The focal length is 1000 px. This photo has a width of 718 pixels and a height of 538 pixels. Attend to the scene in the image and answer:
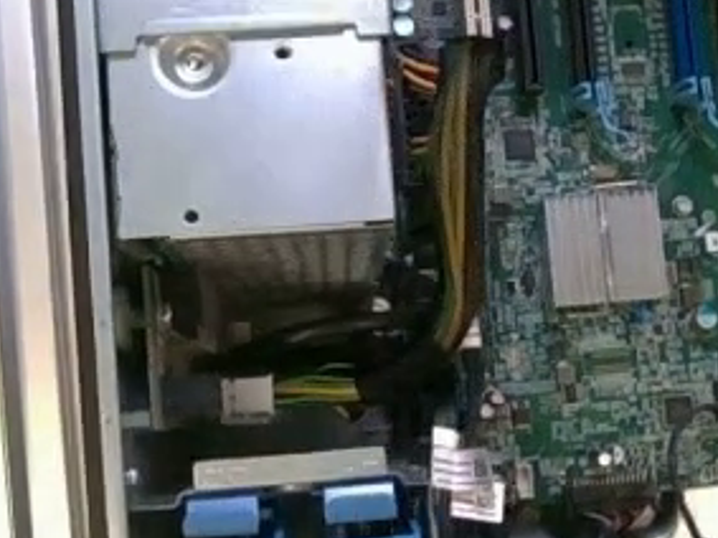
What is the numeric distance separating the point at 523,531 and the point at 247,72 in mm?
206

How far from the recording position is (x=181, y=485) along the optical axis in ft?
0.810

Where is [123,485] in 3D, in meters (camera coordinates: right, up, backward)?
(-0.050, -0.046, -0.213)

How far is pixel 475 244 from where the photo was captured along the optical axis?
0.295 meters

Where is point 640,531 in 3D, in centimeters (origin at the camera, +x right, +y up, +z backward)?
(10.8, -10.1, -37.0)

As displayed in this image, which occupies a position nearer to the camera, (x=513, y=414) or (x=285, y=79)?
(x=285, y=79)

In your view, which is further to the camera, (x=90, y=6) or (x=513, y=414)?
(x=513, y=414)

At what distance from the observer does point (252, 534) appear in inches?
9.02

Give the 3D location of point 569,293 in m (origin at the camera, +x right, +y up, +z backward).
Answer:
(0.077, -0.009, -0.360)

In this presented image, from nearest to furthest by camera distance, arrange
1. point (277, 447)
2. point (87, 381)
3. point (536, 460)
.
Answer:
point (87, 381) < point (277, 447) < point (536, 460)

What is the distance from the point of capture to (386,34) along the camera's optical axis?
9.07 inches

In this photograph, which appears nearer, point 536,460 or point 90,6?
point 90,6

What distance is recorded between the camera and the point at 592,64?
1.211ft

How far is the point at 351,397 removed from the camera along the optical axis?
29.6 centimetres

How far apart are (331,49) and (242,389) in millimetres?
101

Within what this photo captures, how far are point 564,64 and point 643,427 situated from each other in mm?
140

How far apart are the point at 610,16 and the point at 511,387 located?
0.481 feet

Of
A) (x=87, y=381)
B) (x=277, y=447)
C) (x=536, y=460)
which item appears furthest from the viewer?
(x=536, y=460)

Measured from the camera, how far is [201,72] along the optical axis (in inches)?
9.11

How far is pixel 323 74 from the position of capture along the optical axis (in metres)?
0.230

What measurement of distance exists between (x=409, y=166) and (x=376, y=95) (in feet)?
0.388

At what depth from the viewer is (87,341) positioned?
217mm
